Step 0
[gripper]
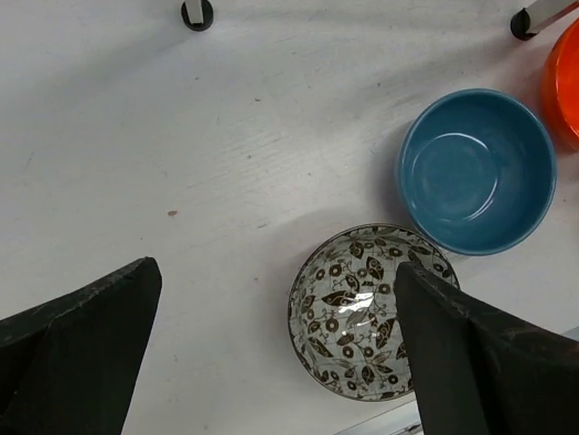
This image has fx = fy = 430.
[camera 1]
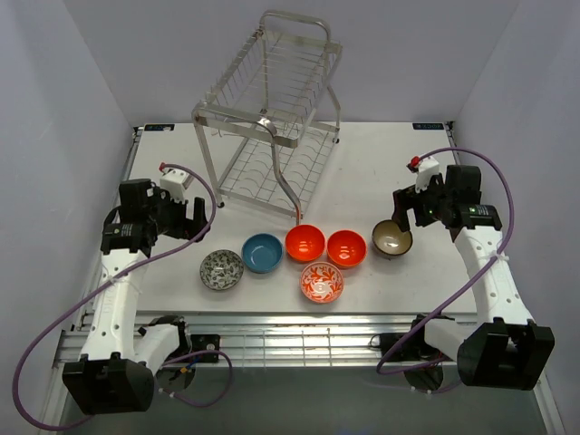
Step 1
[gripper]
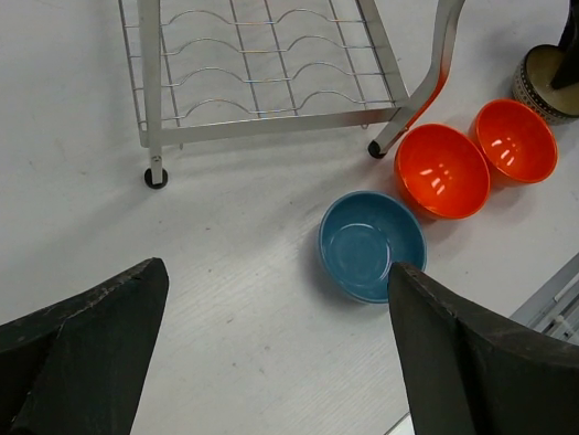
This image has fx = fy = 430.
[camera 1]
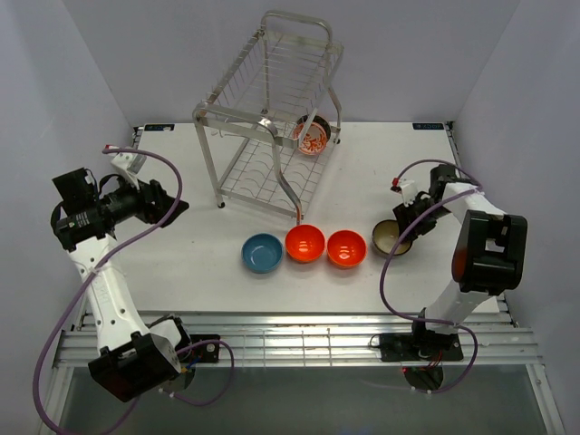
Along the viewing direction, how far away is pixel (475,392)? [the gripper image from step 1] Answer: about 0.077m
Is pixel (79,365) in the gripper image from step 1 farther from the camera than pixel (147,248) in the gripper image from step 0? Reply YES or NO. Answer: NO
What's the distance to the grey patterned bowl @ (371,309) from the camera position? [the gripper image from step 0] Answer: about 0.333m
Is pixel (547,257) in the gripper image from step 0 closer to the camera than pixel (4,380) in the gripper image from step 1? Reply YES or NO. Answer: NO
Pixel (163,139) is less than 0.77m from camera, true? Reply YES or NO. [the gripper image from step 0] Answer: YES
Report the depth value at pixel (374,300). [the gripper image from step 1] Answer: about 0.422m
